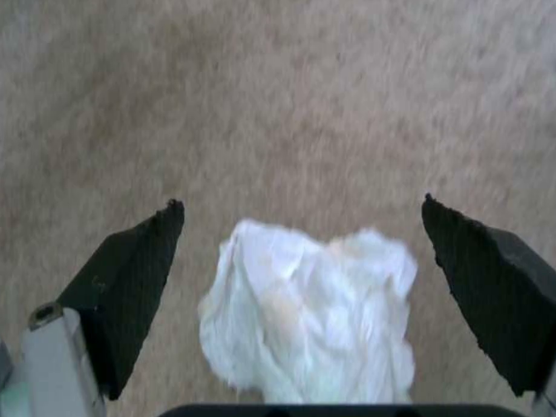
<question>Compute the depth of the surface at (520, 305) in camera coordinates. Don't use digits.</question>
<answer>seventy-six millimetres</answer>
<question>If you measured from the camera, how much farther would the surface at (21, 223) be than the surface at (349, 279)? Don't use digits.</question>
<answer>one hundred twenty-seven millimetres</answer>
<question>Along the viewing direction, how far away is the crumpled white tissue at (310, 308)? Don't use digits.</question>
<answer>one hundred fifteen millimetres</answer>
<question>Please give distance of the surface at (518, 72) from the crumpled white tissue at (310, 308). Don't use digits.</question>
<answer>one hundred forty-two millimetres</answer>
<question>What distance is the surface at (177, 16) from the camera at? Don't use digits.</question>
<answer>two hundred sixty-six millimetres</answer>
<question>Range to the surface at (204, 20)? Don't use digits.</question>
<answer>two hundred fifty-one millimetres</answer>
